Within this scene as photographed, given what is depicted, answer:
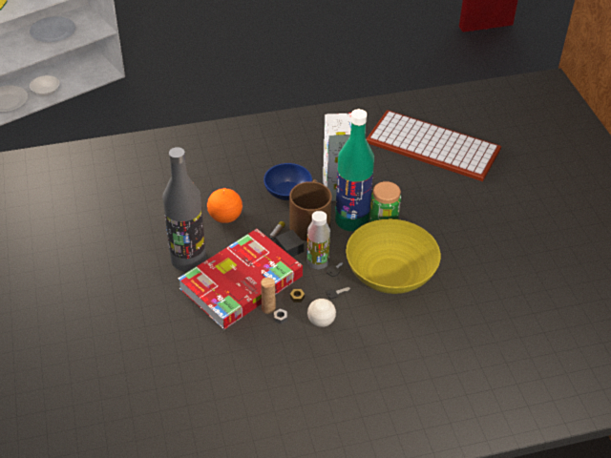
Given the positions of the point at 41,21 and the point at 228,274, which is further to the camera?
the point at 41,21

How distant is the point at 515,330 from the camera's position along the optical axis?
6.319ft

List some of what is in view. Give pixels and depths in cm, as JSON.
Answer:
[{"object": "bottle", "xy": [318, 241], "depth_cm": 197.5}, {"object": "ball", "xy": [321, 312], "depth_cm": 188.7}]

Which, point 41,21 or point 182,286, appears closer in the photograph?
point 182,286

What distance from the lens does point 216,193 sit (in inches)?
82.63

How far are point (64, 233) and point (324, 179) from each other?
1.953 feet

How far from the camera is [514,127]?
2.38 metres

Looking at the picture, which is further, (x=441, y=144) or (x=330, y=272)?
(x=441, y=144)

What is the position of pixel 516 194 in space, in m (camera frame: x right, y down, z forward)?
(0.487, -0.081, 2.208)

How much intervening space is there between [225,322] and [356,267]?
303 mm

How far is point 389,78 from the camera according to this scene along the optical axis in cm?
379.5

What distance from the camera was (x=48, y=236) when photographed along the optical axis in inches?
82.48

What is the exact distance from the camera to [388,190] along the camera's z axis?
206.0 centimetres

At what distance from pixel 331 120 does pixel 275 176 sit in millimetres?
220

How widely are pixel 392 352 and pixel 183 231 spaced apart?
1.595 feet

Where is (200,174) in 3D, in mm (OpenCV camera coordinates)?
(-245, -129, 2243)

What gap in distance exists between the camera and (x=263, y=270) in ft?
6.52

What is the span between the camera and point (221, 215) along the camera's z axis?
2086 mm
